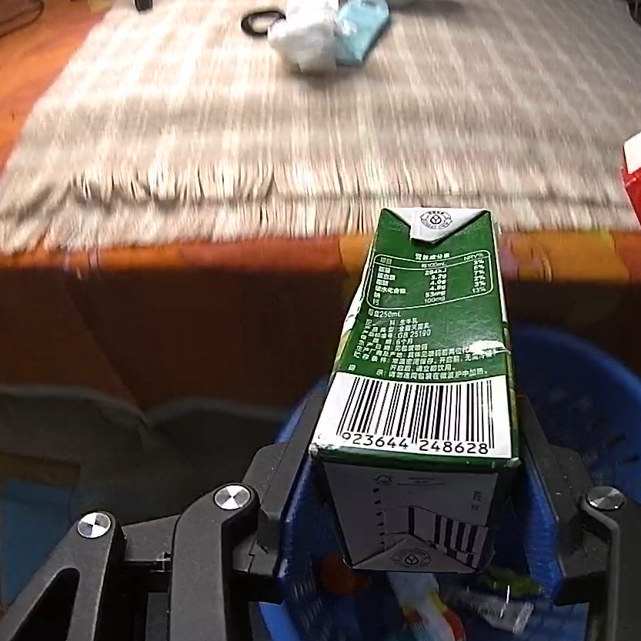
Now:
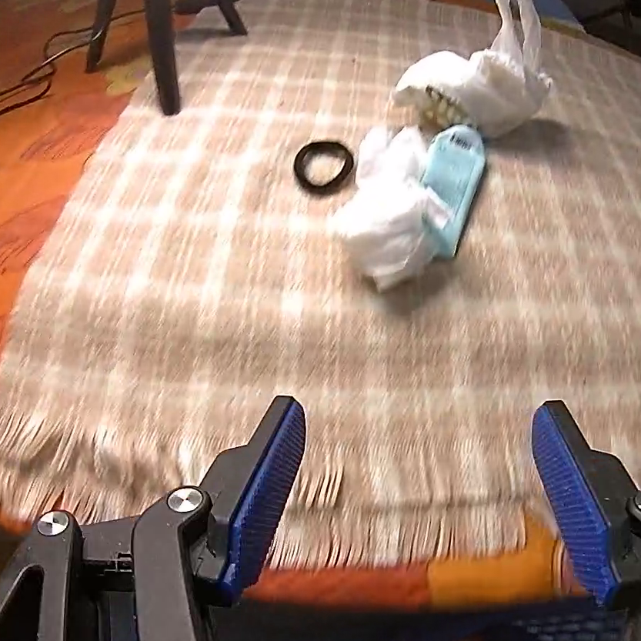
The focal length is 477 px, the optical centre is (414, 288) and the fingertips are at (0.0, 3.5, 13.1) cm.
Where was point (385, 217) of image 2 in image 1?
[304, 26]
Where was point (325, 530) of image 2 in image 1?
[256, 211]
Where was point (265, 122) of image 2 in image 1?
[219, 7]
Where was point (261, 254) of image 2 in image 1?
[216, 69]
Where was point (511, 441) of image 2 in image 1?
[408, 161]
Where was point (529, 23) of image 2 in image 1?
out of view
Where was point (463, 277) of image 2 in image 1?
[368, 72]
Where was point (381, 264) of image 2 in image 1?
[301, 50]
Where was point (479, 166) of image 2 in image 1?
[383, 18]
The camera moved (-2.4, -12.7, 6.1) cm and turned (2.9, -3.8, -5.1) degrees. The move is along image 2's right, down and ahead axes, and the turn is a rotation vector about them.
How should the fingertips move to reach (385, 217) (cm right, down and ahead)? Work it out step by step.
Same point in image 1: (304, 26)
Lens distortion: too large to triangulate
Depth by eye ≈ 21.5 cm
Right of the camera = (x − centre x) × depth / focal length = (385 − 414) × 21.5 / 477 = -1.3 cm
Down from the camera = (y − centre y) × depth / focal length = (217 − 288) × 21.5 / 477 = -3.2 cm
From the fingertips = (right, down, depth) − fingertips = (-1.3, -3.2, 21.5) − (0.0, 3.5, 13.1) = (-1.3, -6.7, 8.4) cm
Between the fingers? no
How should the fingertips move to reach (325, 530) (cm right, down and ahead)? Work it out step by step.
Same point in image 1: (256, 211)
Lens distortion: too large to triangulate
Depth by eye ≈ 16.7 cm
Right of the camera ≈ -3.5 cm
Down from the camera ≈ 9.5 cm
From the fingertips = (right, down, depth) − fingertips = (-3.5, 9.5, 16.7) − (0.0, 3.5, 13.1) = (-3.5, 6.0, 3.6) cm
Between the fingers? no
